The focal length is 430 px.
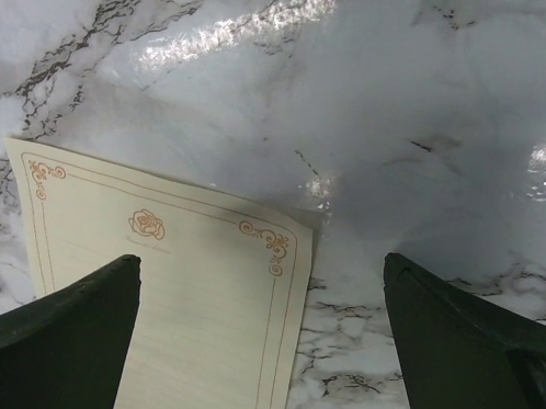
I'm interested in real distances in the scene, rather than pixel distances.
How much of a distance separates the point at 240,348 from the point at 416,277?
105 millimetres

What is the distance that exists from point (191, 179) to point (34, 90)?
7.6cm

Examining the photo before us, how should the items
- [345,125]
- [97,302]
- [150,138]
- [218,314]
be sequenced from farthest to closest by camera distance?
[218,314], [150,138], [345,125], [97,302]

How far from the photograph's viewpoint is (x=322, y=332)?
0.175 metres

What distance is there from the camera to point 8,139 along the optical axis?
0.191 meters

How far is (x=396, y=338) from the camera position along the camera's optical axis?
133 millimetres

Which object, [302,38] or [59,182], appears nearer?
[302,38]

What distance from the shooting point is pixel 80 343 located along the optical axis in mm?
104

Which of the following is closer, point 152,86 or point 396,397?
point 152,86

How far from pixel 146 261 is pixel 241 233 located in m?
0.053

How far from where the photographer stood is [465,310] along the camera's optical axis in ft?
0.305

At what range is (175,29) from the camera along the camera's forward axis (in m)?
0.143

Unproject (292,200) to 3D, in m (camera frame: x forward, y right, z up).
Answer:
(0.155, 0.007, 0.002)

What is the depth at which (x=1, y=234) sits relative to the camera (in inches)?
8.77

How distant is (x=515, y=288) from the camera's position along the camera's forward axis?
13.9 cm

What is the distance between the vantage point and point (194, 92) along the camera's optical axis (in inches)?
5.94

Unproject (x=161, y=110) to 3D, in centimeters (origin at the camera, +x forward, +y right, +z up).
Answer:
(15.8, -4.1, 3.5)

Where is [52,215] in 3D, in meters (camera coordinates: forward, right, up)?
(0.203, -0.104, -0.005)

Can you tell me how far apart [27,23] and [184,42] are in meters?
0.068

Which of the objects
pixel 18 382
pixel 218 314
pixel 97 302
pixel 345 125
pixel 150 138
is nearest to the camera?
pixel 18 382

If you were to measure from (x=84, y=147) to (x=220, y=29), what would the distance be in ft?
0.263

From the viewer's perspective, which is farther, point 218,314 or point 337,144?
point 218,314

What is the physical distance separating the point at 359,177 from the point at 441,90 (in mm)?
37
